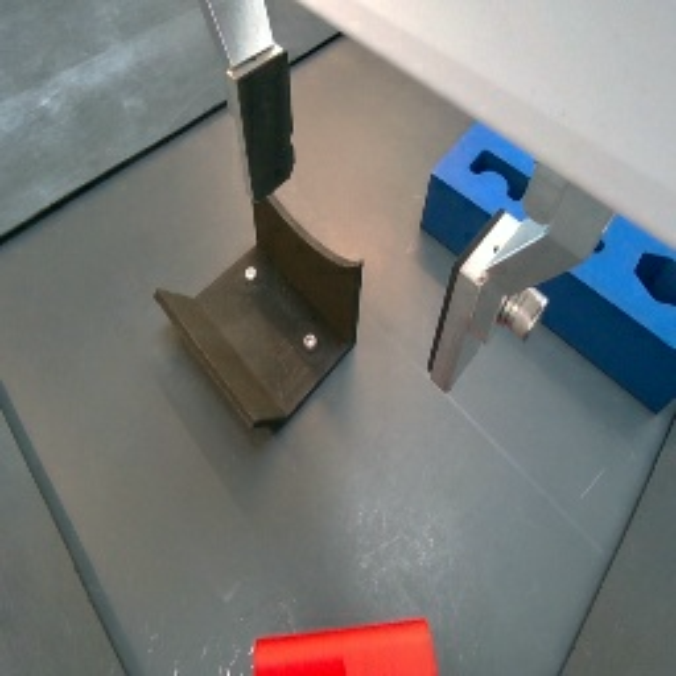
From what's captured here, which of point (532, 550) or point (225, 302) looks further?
point (225, 302)

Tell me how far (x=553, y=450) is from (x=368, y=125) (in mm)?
325

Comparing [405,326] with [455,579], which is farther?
[405,326]

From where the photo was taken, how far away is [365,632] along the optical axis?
0.235 m

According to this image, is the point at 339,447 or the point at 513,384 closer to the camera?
the point at 339,447

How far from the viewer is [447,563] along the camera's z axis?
10.55 inches

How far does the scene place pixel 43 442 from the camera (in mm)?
300

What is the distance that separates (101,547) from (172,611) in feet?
0.196

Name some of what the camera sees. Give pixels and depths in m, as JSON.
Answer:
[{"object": "dark olive notched fixture", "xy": [268, 326], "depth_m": 0.341}, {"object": "blue slab board", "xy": [606, 315], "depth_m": 0.311}]

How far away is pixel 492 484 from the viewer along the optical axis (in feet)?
0.957

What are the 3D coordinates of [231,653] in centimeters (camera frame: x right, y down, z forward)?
(-5.9, 14.1, 24.4)

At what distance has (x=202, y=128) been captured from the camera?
0.468 metres

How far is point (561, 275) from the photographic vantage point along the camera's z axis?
1.058ft

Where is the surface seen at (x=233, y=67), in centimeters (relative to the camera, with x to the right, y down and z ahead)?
(-3.3, -6.9, 13.9)

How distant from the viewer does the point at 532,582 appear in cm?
26.3

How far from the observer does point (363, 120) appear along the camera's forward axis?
1.580 feet

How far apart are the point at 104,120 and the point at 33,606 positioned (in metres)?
0.346

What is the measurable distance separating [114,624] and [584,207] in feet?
0.951
